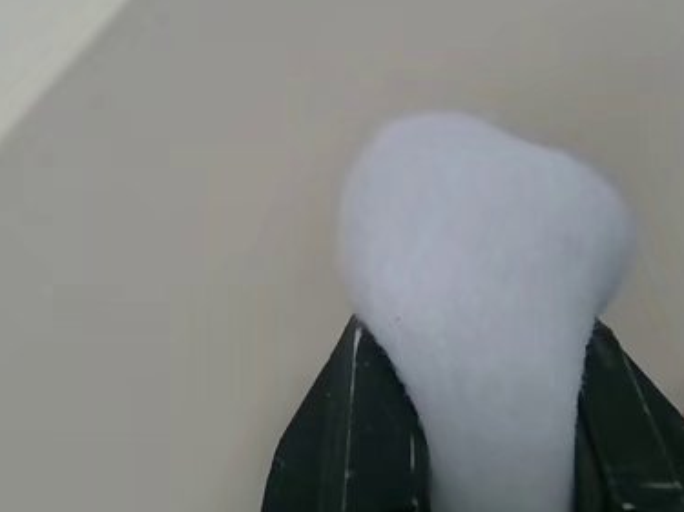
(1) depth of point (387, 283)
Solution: 0.076 metres
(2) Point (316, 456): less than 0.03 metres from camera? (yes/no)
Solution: no
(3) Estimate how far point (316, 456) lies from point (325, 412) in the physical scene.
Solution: 0.005 metres
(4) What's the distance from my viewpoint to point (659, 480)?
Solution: 0.061 metres
